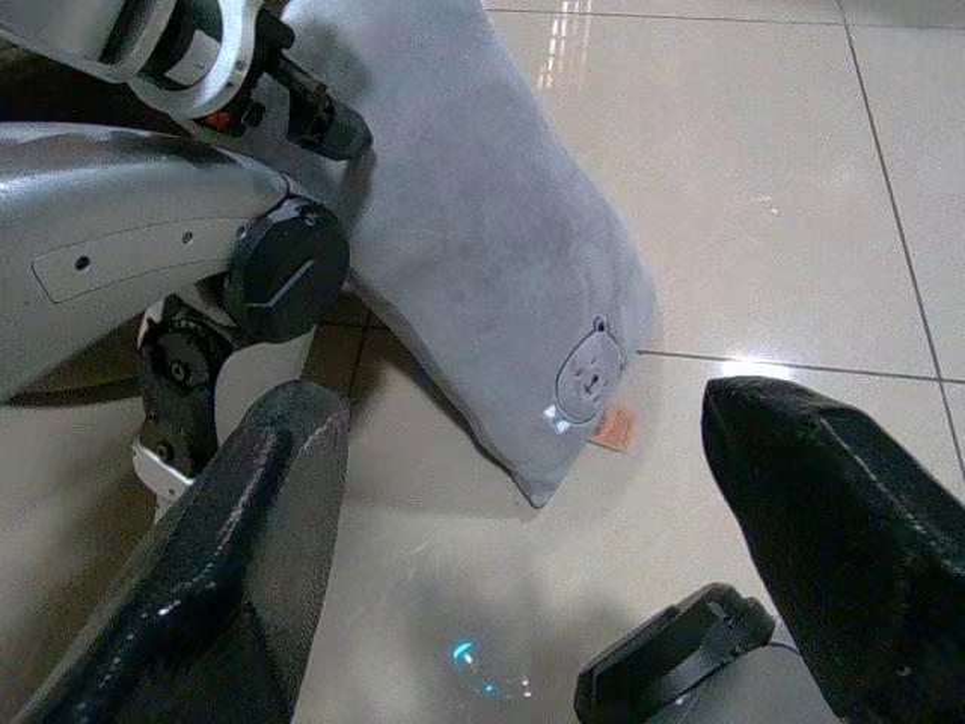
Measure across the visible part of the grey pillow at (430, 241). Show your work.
Real span ~ 18.1 cm
Edge pixels: (363, 298), (555, 138)
Span in pixels = sqrt((555 - 363)**2 + (298 - 138)**2) = 250 px
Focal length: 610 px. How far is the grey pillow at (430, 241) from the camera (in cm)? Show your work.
Distance = focal length * real span / span in pixels = 610 * 18.1 / 250 = 44.2 cm
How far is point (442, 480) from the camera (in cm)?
53.2
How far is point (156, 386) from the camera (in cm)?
37.4
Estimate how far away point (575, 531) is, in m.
0.507
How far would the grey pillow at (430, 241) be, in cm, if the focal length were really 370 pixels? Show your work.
Distance = focal length * real span / span in pixels = 370 * 18.1 / 250 = 26.8 cm
